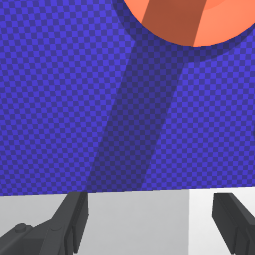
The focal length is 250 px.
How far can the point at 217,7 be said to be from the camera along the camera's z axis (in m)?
0.358

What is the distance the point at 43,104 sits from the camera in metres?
0.404

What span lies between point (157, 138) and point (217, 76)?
13.6cm

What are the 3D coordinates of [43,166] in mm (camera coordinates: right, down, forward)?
(-142, 66, 431)

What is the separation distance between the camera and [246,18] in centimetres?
34.8

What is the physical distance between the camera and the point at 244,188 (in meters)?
1.165

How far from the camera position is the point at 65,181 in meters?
0.437

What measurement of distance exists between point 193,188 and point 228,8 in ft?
0.948

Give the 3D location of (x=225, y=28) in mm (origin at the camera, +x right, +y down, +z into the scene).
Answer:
(139, -141, 354)

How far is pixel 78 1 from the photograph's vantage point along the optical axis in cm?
36.4

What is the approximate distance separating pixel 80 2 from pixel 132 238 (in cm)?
114.7

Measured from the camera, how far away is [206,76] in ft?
1.270

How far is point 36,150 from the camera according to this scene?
1.390 feet

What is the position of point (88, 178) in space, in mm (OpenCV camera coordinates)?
(-68, 87, 435)

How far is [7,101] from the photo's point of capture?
1.325 feet
